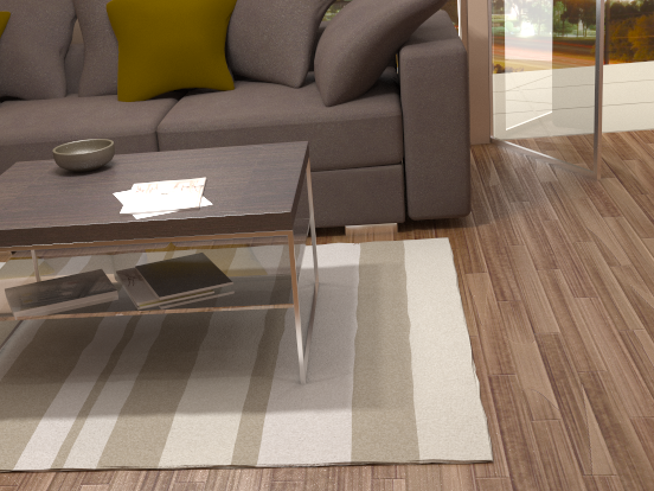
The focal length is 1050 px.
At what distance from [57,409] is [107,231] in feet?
1.89

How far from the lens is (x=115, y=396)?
3201mm

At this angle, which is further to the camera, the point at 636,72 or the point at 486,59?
the point at 636,72

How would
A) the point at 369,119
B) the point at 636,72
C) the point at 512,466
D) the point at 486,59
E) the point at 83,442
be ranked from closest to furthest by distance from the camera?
1. the point at 512,466
2. the point at 83,442
3. the point at 369,119
4. the point at 486,59
5. the point at 636,72

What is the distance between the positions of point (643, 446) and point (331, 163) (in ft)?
6.57

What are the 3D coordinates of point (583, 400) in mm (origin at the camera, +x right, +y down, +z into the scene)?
(715, 435, 3027)

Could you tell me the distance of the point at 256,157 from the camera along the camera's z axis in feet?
12.0

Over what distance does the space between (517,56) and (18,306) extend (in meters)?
3.16

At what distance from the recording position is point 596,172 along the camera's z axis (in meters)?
5.02

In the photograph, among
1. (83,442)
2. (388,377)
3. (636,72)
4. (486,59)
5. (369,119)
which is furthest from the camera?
(636,72)

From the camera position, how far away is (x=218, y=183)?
3.38 m

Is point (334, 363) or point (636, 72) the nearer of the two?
point (334, 363)

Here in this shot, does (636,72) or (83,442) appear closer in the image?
(83,442)

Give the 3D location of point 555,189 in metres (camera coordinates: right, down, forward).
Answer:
(1.03, -0.25, 4.95)

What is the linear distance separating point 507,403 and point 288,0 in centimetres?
241

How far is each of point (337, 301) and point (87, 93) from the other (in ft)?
6.54

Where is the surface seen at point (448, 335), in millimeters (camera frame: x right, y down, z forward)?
(393, 293, 3484)

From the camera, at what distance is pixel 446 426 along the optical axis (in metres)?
2.91

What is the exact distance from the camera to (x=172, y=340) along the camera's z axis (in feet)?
11.7

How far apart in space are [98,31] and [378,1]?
4.81 ft

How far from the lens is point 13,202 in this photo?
11.0ft

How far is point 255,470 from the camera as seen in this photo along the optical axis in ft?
9.06

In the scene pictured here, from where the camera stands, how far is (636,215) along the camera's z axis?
4.51 m
